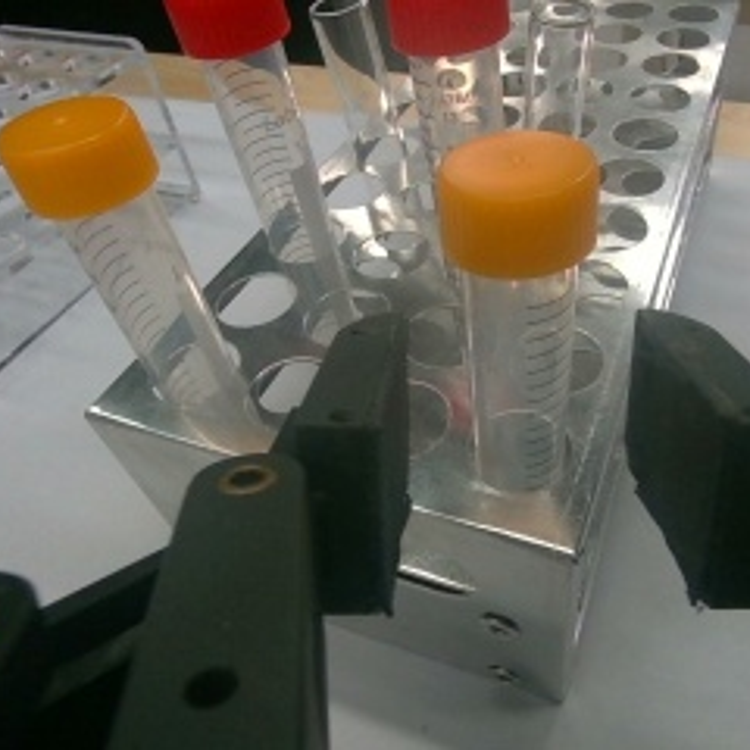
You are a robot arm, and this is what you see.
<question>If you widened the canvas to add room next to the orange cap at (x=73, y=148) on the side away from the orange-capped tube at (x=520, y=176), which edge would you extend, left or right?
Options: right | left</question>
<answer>left</answer>
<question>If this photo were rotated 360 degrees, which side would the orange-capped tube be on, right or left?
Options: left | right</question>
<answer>right</answer>
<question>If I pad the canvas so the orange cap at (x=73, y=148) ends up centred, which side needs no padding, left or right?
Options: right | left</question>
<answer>right</answer>
